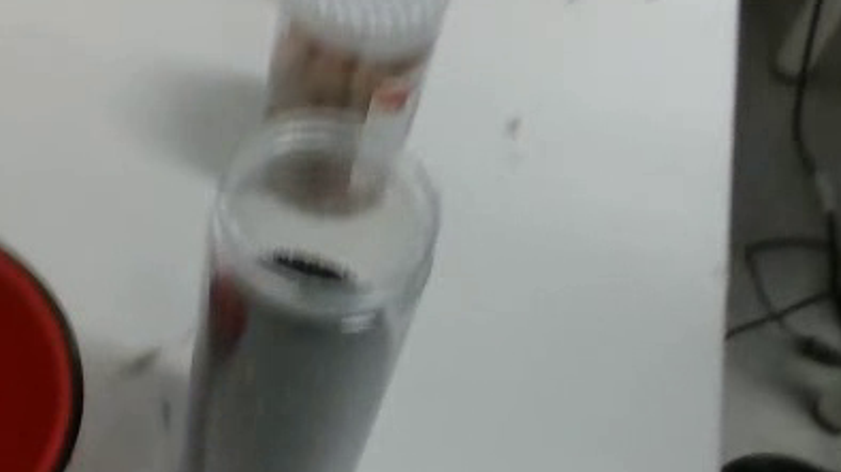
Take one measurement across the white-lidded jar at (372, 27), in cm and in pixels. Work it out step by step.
Real size ≈ 5.9 cm
Endpoints: (282, 0), (433, 46)
Size in the image = √((433 - 282)² + (46 - 0)²) = 158 px
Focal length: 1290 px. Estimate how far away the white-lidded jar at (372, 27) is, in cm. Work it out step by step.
Depth = focal length × real size / size in the image = 1290 × 5.9 / 158 = 48.2 cm
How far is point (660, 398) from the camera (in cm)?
54.6
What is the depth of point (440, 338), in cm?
54.5
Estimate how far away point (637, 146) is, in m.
0.619
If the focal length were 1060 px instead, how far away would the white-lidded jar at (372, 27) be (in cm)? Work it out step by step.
Depth = focal length × real size / size in the image = 1060 × 5.9 / 158 = 39.6 cm
